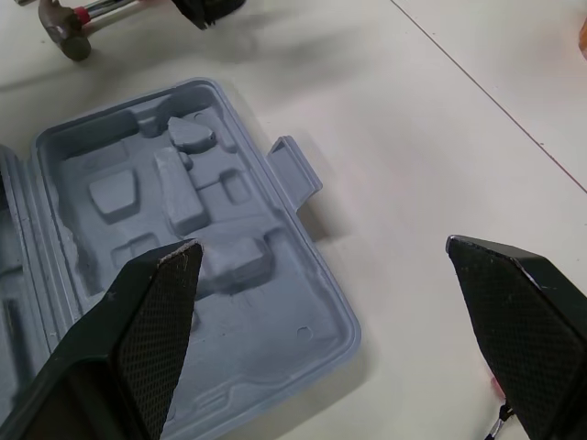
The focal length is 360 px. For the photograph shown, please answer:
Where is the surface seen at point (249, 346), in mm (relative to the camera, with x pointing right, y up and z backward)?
(-22, -60, -170)

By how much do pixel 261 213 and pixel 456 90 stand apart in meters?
0.18

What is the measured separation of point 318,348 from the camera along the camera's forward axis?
169 mm

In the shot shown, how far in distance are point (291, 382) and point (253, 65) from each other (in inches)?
8.72

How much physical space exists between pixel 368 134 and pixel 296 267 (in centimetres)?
11.3

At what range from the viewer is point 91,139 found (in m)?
0.23

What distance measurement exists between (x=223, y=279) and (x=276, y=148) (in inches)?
3.11

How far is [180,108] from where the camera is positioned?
241mm

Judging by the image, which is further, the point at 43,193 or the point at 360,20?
the point at 360,20

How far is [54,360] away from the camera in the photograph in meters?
0.06

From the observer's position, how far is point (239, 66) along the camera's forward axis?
0.27 metres

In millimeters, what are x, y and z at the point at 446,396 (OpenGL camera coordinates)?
(74, -87, -175)

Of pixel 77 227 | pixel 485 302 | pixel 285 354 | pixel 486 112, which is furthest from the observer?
pixel 486 112

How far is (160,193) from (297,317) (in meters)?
0.11

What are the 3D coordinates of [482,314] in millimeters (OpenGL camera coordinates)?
(44, -22, -85)

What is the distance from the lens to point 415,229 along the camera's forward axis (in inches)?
8.51

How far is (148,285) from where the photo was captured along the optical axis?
0.229 feet

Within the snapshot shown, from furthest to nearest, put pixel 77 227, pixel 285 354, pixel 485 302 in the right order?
pixel 77 227
pixel 285 354
pixel 485 302

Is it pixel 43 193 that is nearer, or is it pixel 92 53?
pixel 43 193

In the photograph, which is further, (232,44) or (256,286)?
(232,44)

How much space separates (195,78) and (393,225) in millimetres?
161

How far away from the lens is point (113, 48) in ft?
0.90

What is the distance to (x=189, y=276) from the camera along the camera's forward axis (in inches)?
3.68
